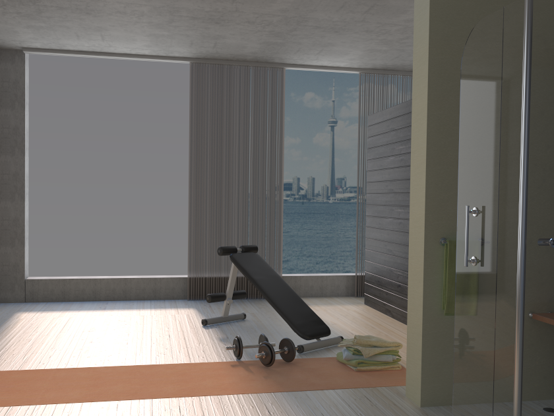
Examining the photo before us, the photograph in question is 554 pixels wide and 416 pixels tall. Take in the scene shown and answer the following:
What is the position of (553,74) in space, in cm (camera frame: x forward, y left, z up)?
(253, -118, 57)

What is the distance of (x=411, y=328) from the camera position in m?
3.48

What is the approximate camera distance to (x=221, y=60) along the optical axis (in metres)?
6.71

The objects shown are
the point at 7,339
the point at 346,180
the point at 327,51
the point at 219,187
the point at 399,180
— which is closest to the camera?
the point at 7,339

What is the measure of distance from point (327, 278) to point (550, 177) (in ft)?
15.6

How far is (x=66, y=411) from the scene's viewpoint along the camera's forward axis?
3178mm

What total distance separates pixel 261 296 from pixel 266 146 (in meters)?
1.77

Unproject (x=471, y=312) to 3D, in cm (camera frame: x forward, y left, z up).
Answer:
(289, -96, -51)

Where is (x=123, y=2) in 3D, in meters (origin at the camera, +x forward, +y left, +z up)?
(4.79, 1.25, 1.67)

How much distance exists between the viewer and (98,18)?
206 inches

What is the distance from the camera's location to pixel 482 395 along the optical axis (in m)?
2.78

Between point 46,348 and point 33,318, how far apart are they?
1248mm

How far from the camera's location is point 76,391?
3500 mm

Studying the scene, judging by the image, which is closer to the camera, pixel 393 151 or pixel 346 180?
pixel 393 151

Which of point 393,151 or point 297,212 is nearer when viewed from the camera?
point 393,151

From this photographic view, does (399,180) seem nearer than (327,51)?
Yes

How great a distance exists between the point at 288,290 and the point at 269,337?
432 millimetres

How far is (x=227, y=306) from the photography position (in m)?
5.51

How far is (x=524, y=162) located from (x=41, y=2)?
13.3 feet

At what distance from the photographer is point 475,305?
285 cm

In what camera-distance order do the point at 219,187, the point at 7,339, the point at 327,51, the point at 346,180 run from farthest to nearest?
the point at 346,180, the point at 219,187, the point at 327,51, the point at 7,339

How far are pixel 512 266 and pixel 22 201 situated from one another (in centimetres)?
541

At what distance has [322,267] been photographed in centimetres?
3680
